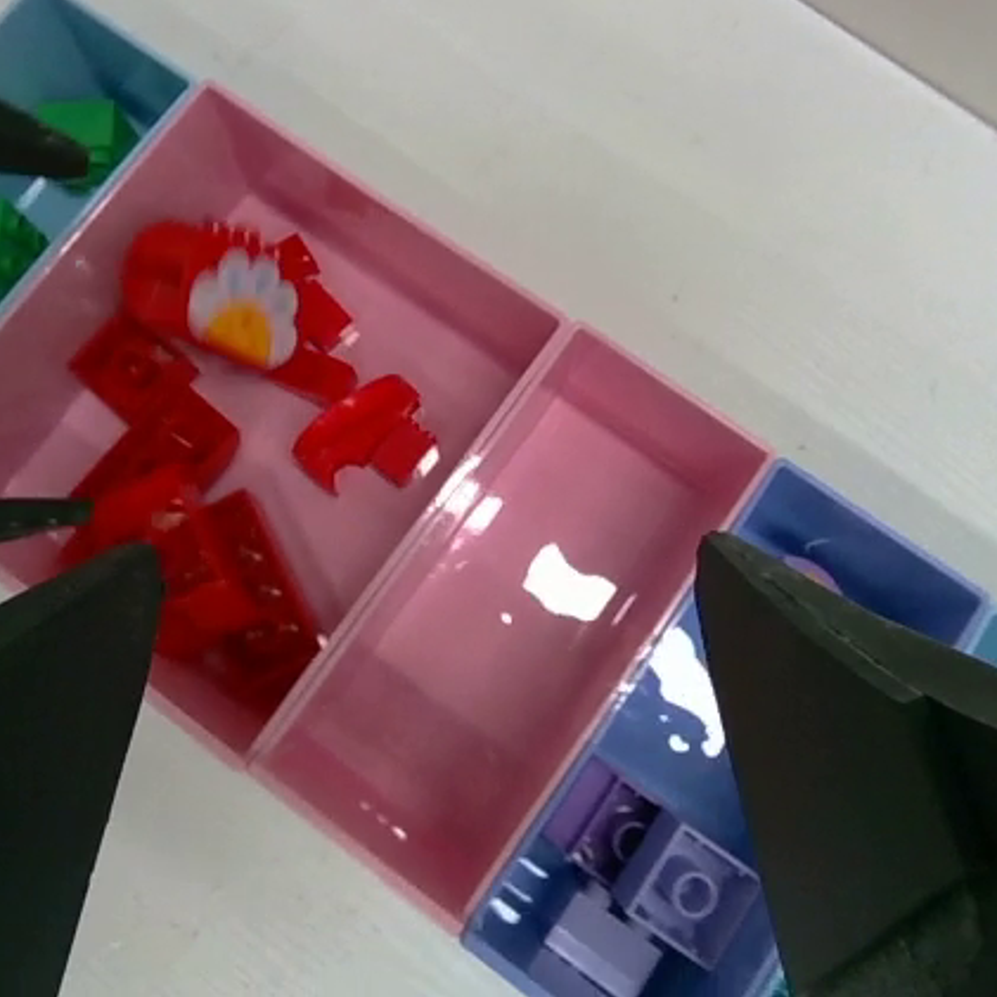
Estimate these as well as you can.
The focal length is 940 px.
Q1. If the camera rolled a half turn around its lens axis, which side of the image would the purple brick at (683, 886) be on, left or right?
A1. left

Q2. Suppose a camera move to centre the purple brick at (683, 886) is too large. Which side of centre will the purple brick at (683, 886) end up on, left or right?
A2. left

